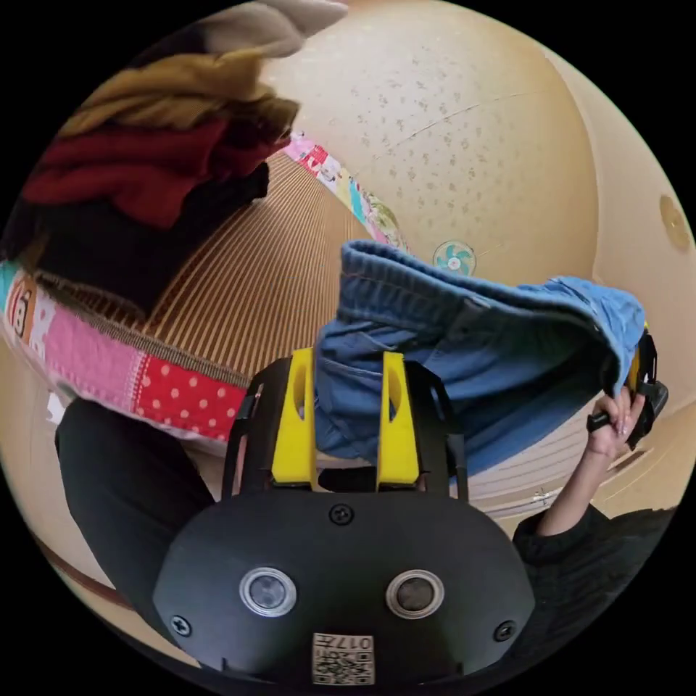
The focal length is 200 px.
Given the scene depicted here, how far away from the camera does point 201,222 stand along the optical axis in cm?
21.4

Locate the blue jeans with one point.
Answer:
(464, 348)

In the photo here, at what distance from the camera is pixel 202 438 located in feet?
0.669

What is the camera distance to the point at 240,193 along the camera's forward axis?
0.271 meters
